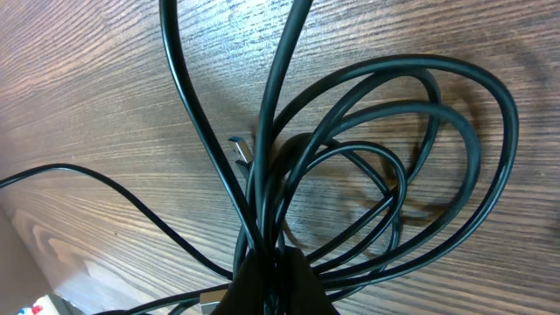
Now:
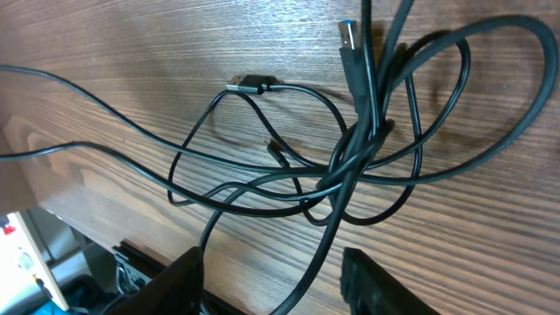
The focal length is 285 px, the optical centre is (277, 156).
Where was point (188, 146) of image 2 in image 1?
[178, 241]
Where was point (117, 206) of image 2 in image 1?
[123, 297]
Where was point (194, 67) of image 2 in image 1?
[167, 163]
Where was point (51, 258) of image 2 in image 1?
out of view
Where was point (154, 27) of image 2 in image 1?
[121, 125]
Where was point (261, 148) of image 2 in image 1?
hidden
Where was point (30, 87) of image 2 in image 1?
[26, 184]
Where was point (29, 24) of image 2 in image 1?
[15, 128]
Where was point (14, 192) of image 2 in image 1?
[27, 284]
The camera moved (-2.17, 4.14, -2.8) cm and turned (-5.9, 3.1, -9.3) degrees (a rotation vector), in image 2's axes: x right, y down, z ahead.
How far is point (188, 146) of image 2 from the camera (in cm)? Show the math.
In image 1: (178, 241)
Lens distortion: small
Corrected for the turn = (178, 241) rotated by (5.9, -3.1, 9.3) degrees = (153, 193)
Disparity in y = 193 - 146 = 47 px
Pixels from centre = 193 - 156 = 37 px
Depth = (focal length * move down - pixels from centre * move ahead) / disparity = (285 * 4.14 - 37 * (-2.8)) / 47 = (1179.9 - (-103.6)) / 47 = 1283.5 / 47 = 27.3 cm
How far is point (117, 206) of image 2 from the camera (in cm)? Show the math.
In image 1: (123, 297)
Lens distortion: small
Corrected for the turn = (123, 297) rotated by (5.9, -3.1, 9.3) degrees = (91, 239)
Disparity in y = 239 - 206 = 33 px
Pixels from centre = 239 - 156 = 83 px
Depth = (focal length * move down - pixels from centre * move ahead) / disparity = (285 * 4.14 - 83 * (-2.8)) / 33 = (1179.9 - (-232.4)) / 33 = 1412.3 / 33 = 42.8 cm
